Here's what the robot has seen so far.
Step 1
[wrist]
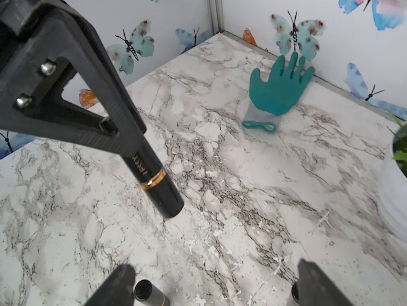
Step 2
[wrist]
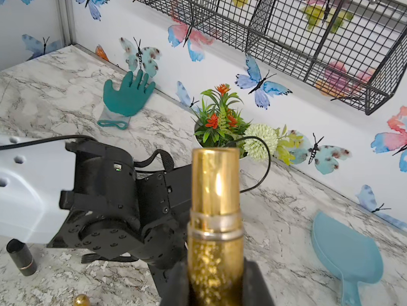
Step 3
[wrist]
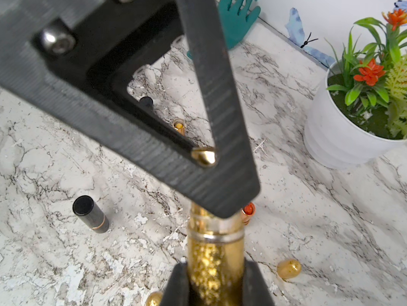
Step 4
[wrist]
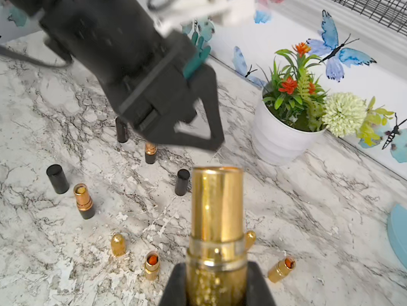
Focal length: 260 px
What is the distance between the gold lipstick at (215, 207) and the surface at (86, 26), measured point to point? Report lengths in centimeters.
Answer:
Straight line: 12.1 centimeters.
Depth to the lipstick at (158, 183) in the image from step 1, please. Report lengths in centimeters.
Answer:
I'd say 17.0 centimeters.
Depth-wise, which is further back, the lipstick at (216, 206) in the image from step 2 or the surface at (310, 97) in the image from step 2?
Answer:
The surface at (310, 97) in the image from step 2 lies farther out.
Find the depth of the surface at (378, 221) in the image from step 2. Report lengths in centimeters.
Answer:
It's roughly 60.8 centimeters from the lens.
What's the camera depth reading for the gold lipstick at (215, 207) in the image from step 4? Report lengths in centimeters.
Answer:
Approximately 7.9 centimeters.
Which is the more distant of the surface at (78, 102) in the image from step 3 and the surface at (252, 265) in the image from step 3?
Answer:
It's the surface at (252, 265) in the image from step 3.
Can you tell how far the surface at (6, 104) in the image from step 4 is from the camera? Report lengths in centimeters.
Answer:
The depth is 46.3 centimeters.
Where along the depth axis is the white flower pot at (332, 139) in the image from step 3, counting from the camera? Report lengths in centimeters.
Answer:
33.3 centimeters from the camera.
